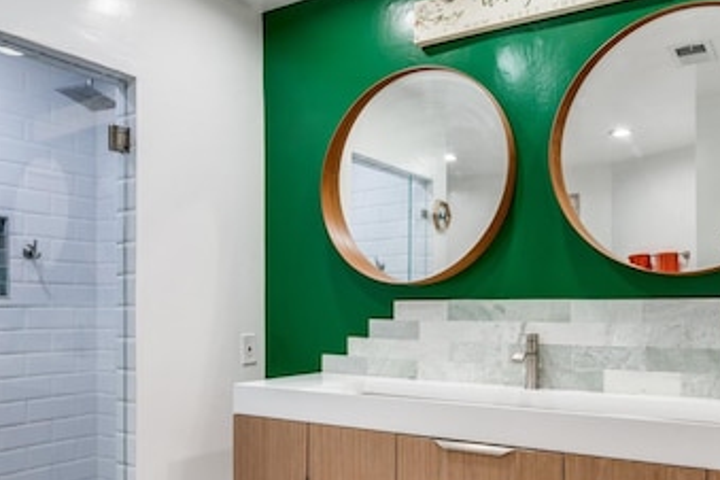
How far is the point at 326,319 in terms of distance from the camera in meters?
2.75

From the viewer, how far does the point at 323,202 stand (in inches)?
107

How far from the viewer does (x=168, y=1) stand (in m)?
2.71

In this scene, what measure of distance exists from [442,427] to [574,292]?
2.28 ft

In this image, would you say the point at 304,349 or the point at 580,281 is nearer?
the point at 580,281

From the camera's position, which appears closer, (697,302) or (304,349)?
(697,302)

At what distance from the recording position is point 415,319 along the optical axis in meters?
2.49

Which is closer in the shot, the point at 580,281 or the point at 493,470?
the point at 493,470

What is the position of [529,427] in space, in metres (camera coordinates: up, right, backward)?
(-0.48, 0.44, -1.62)

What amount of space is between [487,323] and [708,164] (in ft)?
2.86

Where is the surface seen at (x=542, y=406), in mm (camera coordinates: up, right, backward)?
(-504, 553, -1914)

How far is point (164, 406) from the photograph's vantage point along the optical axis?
8.25 ft

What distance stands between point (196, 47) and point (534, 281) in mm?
1609

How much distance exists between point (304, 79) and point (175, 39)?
20.5 inches

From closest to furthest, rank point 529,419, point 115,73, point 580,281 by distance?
point 529,419 < point 580,281 < point 115,73

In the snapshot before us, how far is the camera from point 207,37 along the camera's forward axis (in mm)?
2841

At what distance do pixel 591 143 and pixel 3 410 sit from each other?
2159mm

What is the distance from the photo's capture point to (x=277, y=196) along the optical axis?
9.74ft

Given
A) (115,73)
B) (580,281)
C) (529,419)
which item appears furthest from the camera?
(115,73)

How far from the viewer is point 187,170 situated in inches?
106

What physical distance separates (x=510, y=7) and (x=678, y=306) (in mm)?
1162

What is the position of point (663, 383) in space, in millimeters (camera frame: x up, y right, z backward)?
(-438, 931, -1914)

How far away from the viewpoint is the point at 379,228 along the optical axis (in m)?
2.63
